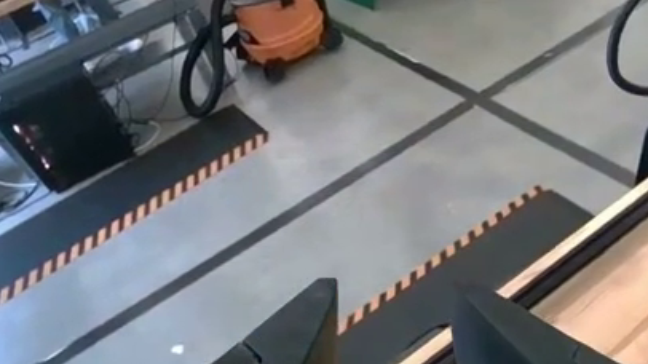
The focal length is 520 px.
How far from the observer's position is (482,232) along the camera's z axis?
1.766 meters

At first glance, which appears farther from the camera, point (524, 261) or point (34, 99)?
point (34, 99)

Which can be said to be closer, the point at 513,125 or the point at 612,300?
the point at 612,300

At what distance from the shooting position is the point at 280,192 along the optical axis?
7.496ft

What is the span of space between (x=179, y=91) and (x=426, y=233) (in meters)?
1.802

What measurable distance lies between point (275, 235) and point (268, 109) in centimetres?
97.3

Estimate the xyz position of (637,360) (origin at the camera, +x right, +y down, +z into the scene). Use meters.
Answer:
(0.325, 0.184, 0.503)

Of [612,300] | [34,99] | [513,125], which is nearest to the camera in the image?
[612,300]

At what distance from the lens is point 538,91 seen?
7.666ft

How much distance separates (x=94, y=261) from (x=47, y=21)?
1358 mm

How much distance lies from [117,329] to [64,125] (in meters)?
1.202

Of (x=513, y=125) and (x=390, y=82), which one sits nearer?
(x=513, y=125)

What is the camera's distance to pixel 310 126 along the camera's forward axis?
2.608 meters

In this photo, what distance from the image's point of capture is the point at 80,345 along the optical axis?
6.335ft

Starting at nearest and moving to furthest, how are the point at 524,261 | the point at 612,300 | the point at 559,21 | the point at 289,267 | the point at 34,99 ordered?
1. the point at 612,300
2. the point at 524,261
3. the point at 289,267
4. the point at 34,99
5. the point at 559,21

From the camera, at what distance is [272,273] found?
76.12 inches

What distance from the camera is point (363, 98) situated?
2.688 metres

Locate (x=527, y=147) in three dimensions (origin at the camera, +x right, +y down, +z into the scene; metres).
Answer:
(0.833, -0.140, 2.074)

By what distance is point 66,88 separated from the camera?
8.470 ft

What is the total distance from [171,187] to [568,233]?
5.847 ft

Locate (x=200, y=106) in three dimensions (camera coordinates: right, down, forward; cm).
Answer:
(-68.5, -41.9, 296.1)

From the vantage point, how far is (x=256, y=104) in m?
2.909

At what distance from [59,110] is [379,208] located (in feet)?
5.480
